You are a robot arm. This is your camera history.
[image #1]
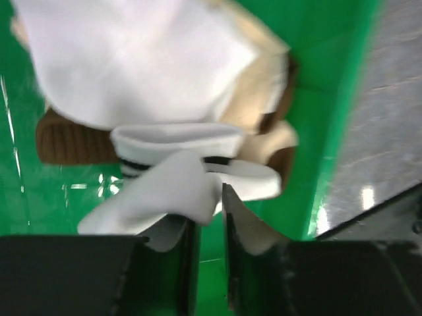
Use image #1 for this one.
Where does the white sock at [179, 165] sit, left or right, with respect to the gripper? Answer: That's left.
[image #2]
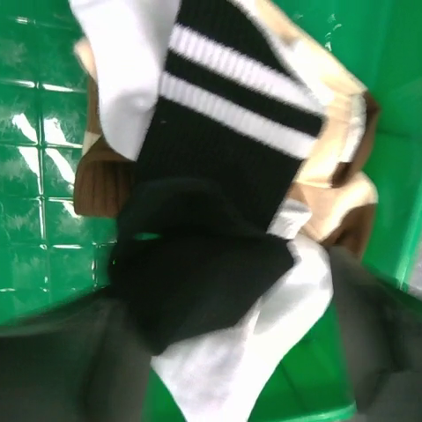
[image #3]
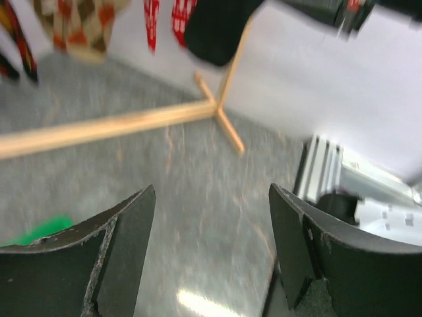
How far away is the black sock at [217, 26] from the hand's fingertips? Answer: 7.1 in, roughly.
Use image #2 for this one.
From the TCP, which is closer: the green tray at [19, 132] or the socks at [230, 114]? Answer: The socks is nearer.
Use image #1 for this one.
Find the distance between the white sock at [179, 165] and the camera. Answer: I'd say 4.8 in.
